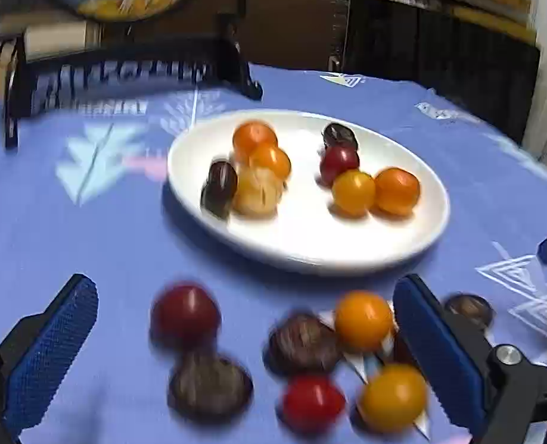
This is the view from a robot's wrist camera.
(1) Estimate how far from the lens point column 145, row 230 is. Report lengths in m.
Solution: Approximately 0.275 m
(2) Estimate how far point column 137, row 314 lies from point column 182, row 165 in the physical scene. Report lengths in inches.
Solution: Approximately 5.7 in
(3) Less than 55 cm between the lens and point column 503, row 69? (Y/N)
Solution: N
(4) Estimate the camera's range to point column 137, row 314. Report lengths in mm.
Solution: Approximately 212 mm
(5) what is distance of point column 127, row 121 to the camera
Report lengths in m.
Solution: Approximately 0.431 m
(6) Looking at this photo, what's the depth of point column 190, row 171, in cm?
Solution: Approximately 31.3 cm
